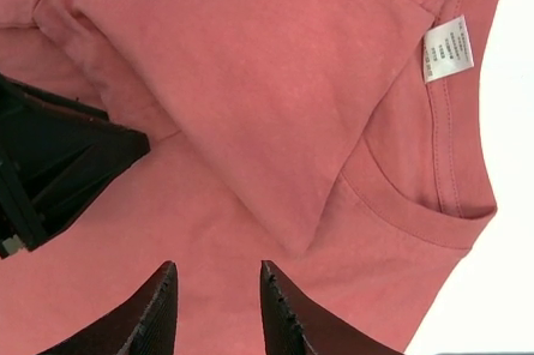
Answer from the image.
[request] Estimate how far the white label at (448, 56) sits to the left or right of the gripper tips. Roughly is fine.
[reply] Right: 4 inches.
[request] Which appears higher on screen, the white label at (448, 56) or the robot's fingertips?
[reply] The white label at (448, 56).
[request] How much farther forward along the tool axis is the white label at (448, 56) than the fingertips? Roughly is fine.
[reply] 5 inches.
